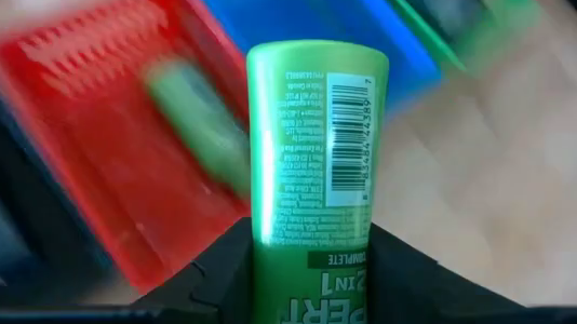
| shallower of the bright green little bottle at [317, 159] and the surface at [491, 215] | the bright green little bottle at [317, 159] |
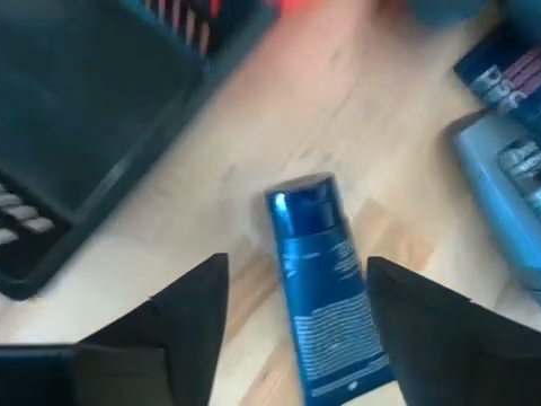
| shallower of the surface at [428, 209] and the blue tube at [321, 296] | the blue tube at [321, 296] |
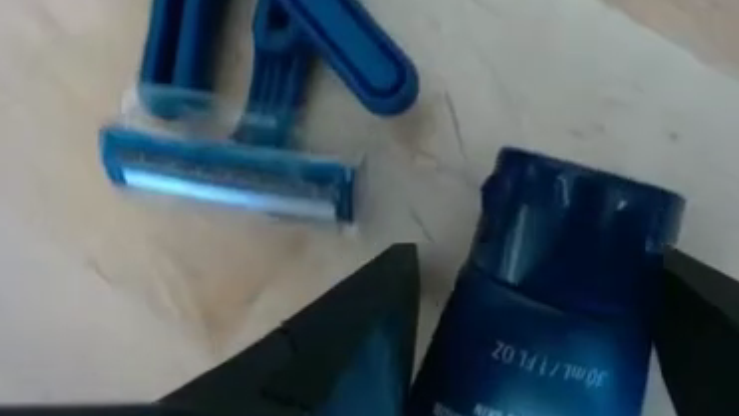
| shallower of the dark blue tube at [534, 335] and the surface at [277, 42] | the dark blue tube at [534, 335] |
